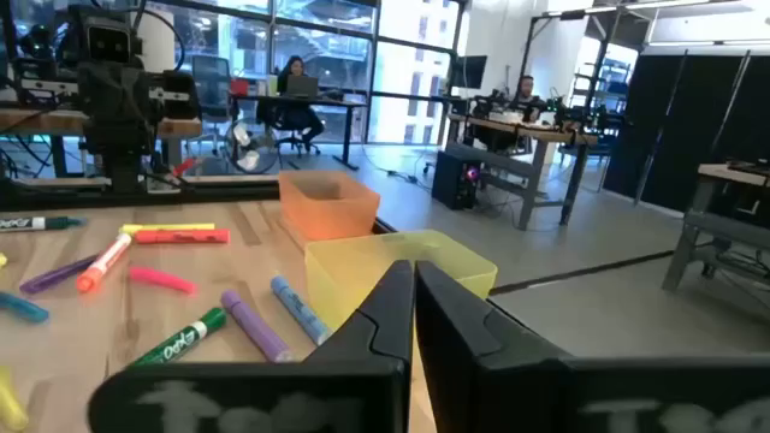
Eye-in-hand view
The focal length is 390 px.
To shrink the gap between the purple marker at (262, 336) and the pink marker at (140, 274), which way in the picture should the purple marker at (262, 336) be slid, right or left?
left
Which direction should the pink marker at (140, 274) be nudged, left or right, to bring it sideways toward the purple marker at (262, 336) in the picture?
right
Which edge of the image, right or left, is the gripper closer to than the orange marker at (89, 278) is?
right
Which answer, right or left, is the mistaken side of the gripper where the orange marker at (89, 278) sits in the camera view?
right
